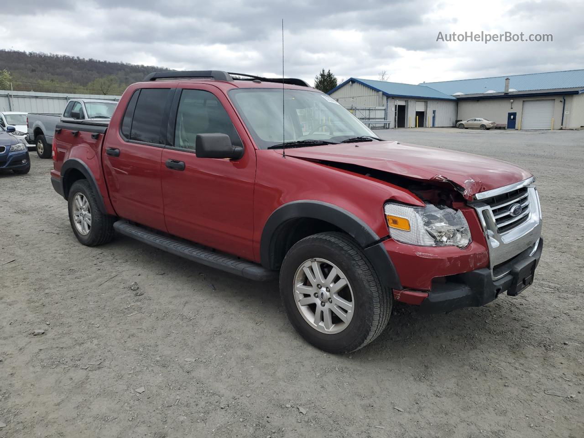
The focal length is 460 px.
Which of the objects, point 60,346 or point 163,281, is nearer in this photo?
point 60,346

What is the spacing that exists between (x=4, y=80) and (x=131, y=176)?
59.4 meters

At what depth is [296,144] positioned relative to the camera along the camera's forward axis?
148 inches

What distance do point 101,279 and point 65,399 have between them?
80.5 inches

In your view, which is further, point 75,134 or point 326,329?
point 75,134

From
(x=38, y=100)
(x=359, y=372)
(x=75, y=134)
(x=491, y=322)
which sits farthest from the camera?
(x=38, y=100)

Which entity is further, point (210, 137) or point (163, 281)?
point (163, 281)

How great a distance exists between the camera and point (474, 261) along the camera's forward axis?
112 inches

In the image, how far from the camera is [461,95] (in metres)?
53.3

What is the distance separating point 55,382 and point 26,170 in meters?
10.8

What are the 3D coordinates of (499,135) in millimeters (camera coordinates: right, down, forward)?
(13636, -5493, 30078)

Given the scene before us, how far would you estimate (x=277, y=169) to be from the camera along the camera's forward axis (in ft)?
11.2

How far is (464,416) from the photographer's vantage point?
8.62 ft

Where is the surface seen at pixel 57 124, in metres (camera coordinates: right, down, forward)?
(-2.99, -1.21, 5.86)

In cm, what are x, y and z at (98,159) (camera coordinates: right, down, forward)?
(-216, -66, 511)

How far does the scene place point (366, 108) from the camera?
40125 mm

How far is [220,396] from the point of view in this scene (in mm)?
2801

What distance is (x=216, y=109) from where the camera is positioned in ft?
12.8

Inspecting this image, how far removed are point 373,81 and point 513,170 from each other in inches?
1888

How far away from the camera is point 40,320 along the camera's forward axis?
3.76m

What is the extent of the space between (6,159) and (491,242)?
39.4 feet

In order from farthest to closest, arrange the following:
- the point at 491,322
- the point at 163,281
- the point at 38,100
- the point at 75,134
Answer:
1. the point at 38,100
2. the point at 75,134
3. the point at 163,281
4. the point at 491,322

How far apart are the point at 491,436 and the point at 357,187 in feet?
5.29
